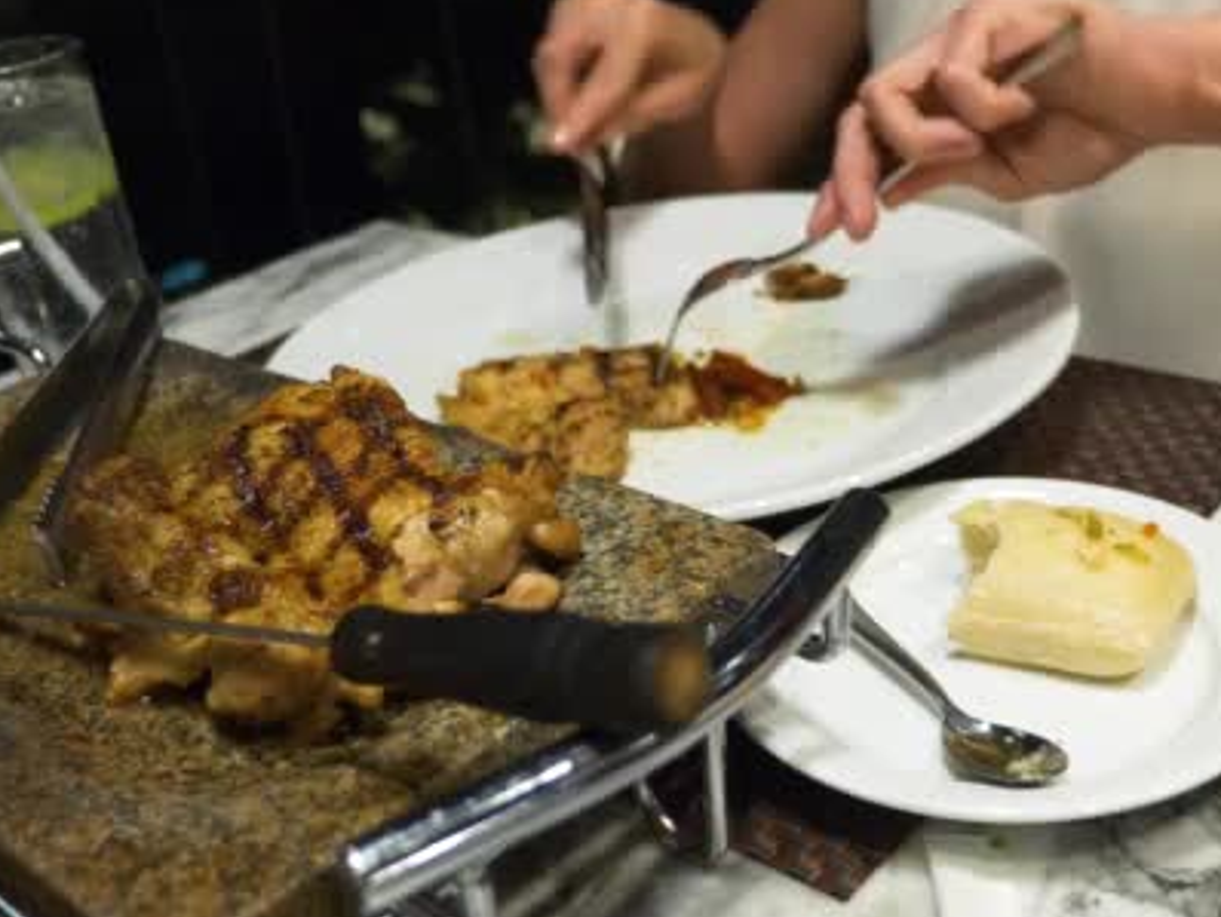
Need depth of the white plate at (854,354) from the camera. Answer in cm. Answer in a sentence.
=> In camera coordinates, the white plate at (854,354) has a depth of 85.8 cm.
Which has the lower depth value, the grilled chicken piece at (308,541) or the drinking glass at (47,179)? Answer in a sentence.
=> When the grilled chicken piece at (308,541) and the drinking glass at (47,179) are compared by distance to the camera, the closer is the grilled chicken piece.
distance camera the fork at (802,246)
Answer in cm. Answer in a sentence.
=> The distance between the lens and the fork at (802,246) is 84.5 cm.
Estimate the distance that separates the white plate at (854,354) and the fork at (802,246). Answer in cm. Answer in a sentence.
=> The distance of the white plate at (854,354) from the fork at (802,246) is about 4.7 cm.
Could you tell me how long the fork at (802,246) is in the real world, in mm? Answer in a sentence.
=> The real-world length of the fork at (802,246) comes to approximately 202 mm.
